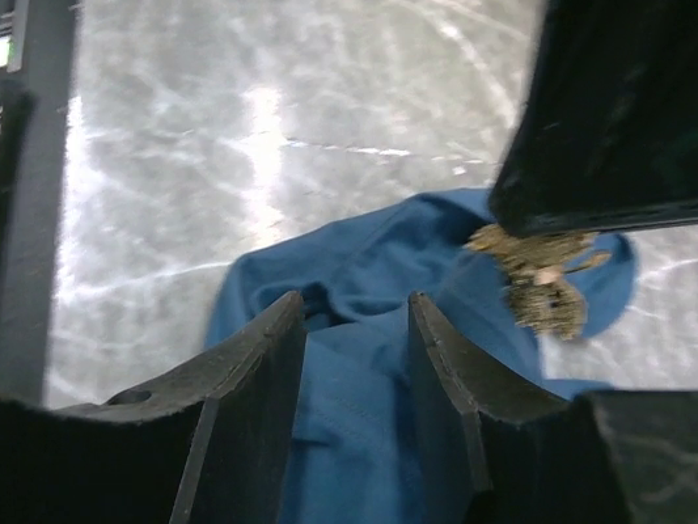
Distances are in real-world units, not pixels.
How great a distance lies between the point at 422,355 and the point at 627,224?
0.156 feet

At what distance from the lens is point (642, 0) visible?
82 mm

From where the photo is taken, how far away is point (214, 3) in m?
0.343

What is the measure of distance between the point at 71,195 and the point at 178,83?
9.5cm

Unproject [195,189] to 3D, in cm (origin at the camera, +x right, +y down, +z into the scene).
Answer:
(-9.2, -4.4, 31.1)

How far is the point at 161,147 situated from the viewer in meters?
0.311

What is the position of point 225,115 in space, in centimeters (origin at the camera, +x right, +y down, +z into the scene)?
(-7.8, -9.3, 32.8)

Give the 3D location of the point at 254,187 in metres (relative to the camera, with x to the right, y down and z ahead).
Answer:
(-0.059, -0.046, 0.323)

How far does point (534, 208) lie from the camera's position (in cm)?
11.6

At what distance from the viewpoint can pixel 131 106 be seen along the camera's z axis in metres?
0.310

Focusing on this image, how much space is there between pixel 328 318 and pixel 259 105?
0.149 m

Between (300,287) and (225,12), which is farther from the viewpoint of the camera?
(225,12)

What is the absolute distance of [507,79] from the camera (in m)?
0.411

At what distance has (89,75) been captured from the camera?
1.005ft

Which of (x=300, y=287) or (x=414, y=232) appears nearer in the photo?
(x=300, y=287)

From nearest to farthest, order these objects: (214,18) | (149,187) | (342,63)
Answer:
1. (149,187)
2. (214,18)
3. (342,63)

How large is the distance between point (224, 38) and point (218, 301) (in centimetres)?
18.7

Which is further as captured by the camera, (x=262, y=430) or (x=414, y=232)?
(x=414, y=232)

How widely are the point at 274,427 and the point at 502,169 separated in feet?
0.262

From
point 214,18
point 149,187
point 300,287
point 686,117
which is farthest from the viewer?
point 214,18

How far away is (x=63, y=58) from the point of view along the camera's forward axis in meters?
0.306

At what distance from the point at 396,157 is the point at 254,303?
159 millimetres

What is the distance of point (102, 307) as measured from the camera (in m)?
0.282
